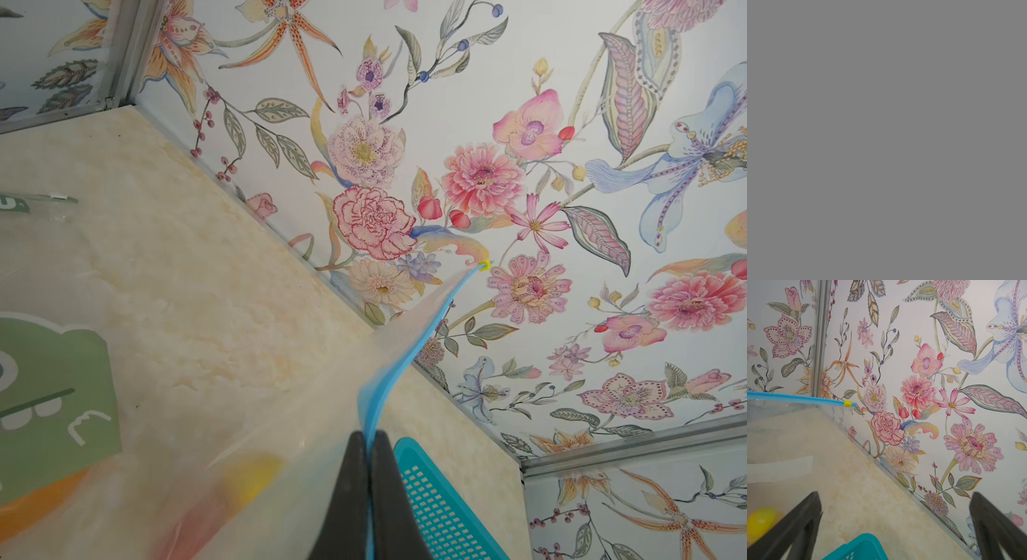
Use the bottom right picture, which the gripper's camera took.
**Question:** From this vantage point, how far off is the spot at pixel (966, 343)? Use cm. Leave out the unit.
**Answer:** 37.2

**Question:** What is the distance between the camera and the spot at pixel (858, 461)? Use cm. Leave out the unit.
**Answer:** 65.3

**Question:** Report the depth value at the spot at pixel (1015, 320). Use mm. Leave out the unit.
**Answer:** 309

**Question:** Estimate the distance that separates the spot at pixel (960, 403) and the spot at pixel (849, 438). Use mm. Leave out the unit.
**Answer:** 512

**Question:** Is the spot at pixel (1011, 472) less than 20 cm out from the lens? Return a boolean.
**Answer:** False

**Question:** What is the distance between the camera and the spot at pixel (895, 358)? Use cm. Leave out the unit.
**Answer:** 50.1

